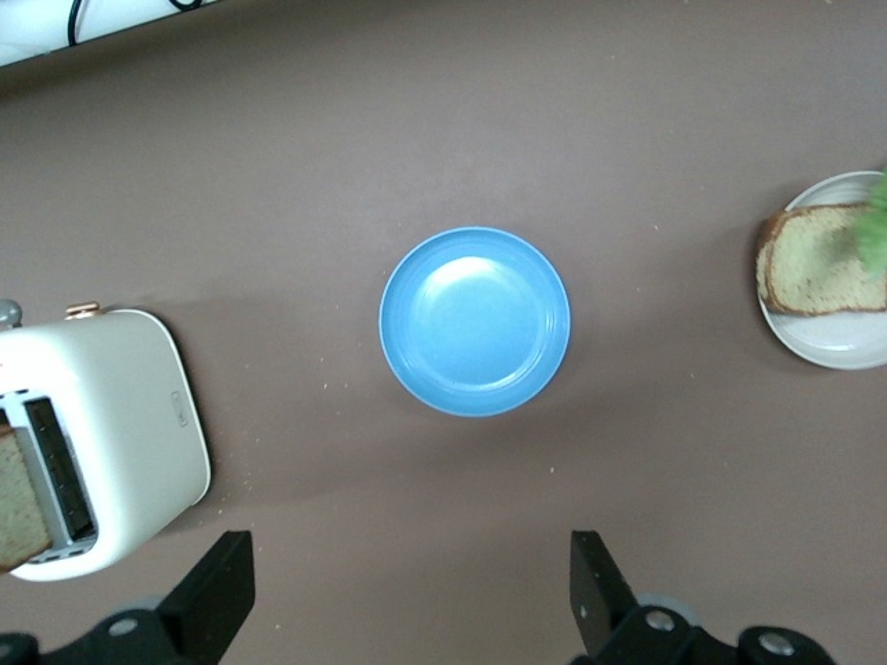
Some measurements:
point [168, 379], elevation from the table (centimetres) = 4.5
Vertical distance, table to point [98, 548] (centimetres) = 16.3
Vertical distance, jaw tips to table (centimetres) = 42.9
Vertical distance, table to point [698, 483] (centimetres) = 0.0
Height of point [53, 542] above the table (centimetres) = 15.9
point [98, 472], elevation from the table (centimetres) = 16.1
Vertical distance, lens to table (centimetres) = 58.3
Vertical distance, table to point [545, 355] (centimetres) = 1.5
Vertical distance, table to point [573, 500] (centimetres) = 0.0
